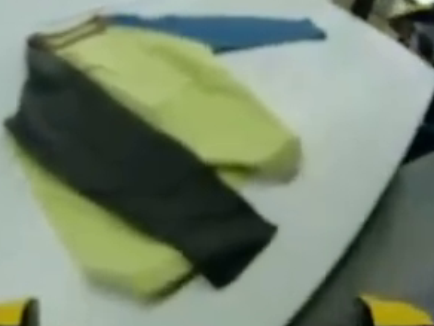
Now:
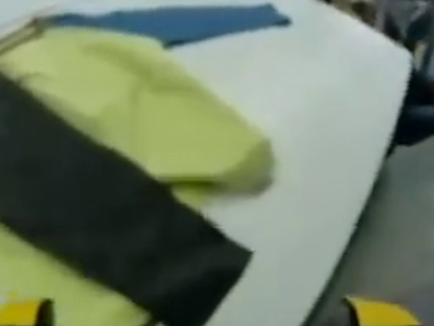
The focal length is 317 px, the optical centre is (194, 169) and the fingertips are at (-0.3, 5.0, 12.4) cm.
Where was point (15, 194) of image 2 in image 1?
[84, 165]
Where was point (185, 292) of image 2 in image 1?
[220, 252]
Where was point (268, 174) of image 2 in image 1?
[296, 167]
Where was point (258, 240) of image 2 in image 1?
[283, 218]
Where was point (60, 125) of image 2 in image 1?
[123, 113]
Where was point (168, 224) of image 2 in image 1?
[212, 198]
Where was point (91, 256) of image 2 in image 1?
[147, 217]
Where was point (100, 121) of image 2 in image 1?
[158, 111]
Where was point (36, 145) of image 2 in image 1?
[103, 126]
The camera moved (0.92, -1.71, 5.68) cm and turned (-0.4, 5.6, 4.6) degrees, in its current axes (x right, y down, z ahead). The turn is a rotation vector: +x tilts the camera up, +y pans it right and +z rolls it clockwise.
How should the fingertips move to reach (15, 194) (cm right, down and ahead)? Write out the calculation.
Match in image 1: (84, 165)
Lens distortion: too large to triangulate
Estimated depth ≈ 22.6 cm
Right of the camera ≈ -14.4 cm
Down from the camera ≈ 2.0 cm
Offset = (right, down, depth) − fingertips = (-14.4, 2.0, 22.6) − (-0.3, 5.0, 12.4) = (-14.1, -3.0, 10.2) cm
Between the fingers? no
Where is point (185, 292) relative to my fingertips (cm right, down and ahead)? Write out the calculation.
Match in image 1: (220, 252)
Lens distortion: too large to triangulate
Estimated depth ≈ 20.0 cm
Right of the camera ≈ -0.6 cm
Down from the camera ≈ 8.2 cm
Offset = (right, down, depth) − fingertips = (-0.6, 8.2, 20.0) − (-0.3, 5.0, 12.4) = (-0.3, 3.2, 7.6) cm
Between the fingers? no
